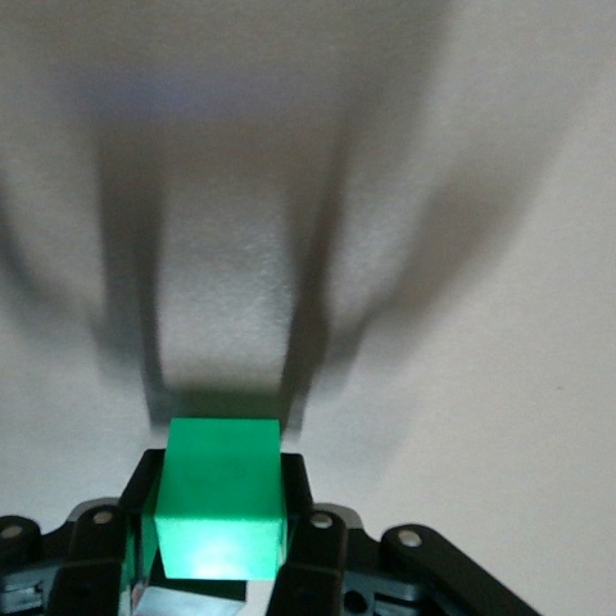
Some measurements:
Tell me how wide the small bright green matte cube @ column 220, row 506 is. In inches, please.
1.2 in
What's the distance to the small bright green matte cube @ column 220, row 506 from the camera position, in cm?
12.3 cm
